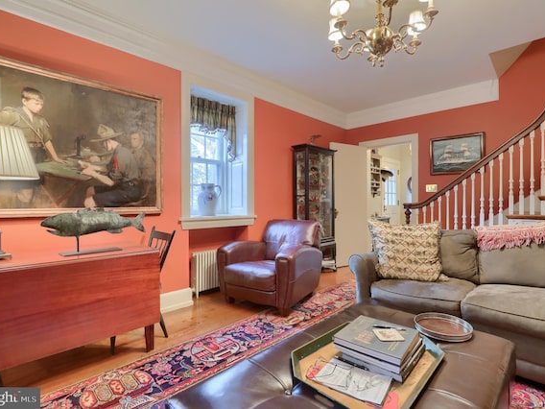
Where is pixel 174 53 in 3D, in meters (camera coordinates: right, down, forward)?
(-1.01, -1.56, 2.96)

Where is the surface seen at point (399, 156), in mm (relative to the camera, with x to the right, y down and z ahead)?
(3362, -1278, 7366)

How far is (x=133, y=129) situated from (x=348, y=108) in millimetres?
3595

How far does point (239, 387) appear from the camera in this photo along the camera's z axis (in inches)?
39.4

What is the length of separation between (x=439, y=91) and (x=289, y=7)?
3.00 m

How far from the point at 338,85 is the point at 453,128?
73.4 inches

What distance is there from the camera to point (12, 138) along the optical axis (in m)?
1.73

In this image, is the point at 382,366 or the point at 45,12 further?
the point at 45,12

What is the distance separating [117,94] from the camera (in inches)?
102

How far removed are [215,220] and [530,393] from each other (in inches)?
114

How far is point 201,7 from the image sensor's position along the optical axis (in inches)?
93.4

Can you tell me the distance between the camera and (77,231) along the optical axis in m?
1.90

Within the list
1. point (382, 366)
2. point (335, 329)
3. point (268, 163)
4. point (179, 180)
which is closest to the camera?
point (382, 366)

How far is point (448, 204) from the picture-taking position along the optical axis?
12.0 ft

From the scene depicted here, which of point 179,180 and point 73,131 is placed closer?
point 73,131

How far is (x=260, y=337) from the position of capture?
2.27 m

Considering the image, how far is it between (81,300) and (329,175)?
3.63 metres

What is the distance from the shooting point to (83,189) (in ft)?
7.93

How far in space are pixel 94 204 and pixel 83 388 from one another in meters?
1.39

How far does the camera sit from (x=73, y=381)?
5.76 feet

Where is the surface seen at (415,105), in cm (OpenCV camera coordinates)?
(230, -159, 446)

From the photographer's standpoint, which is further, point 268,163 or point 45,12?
point 268,163

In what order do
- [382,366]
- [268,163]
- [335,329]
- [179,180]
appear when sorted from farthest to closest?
[268,163] → [179,180] → [335,329] → [382,366]
